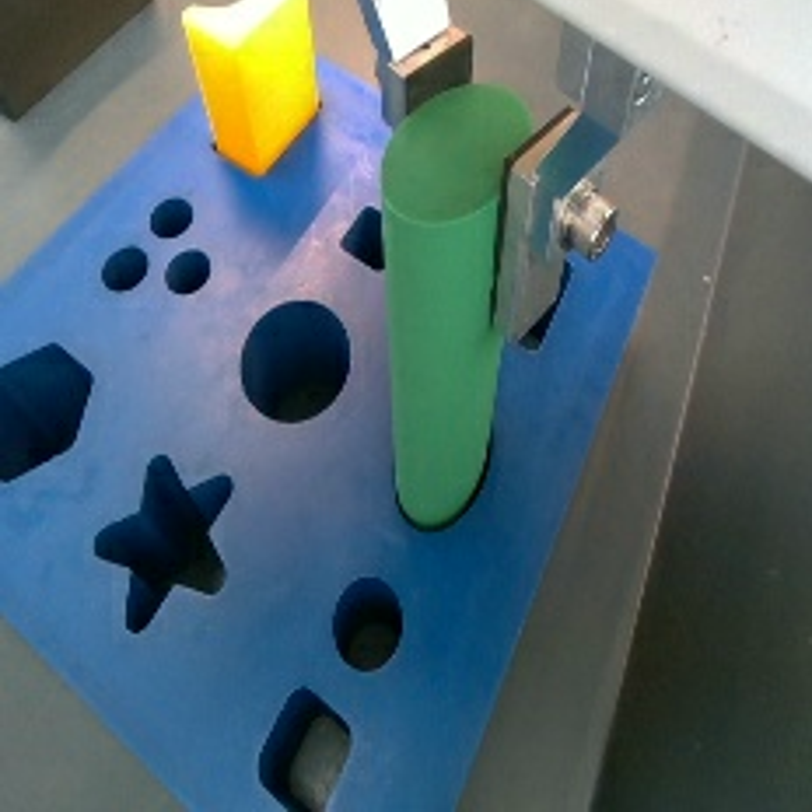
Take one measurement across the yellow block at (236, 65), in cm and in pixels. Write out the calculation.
Real size: about 5.2 cm
Edge pixels: (194, 73), (311, 53)
Size in pixels = sqrt((311 - 194)^2 + (73 - 53)^2) = 119 px
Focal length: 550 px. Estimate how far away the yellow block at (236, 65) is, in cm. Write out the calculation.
Depth = focal length * real size / size in pixels = 550 * 5.2 / 119 = 24.0 cm
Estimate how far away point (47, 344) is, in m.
0.21
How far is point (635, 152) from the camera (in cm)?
35.3
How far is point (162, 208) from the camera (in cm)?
24.9
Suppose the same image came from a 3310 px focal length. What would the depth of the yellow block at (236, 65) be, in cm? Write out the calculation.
Depth = focal length * real size / size in pixels = 3310 * 5.2 / 119 = 144.6 cm
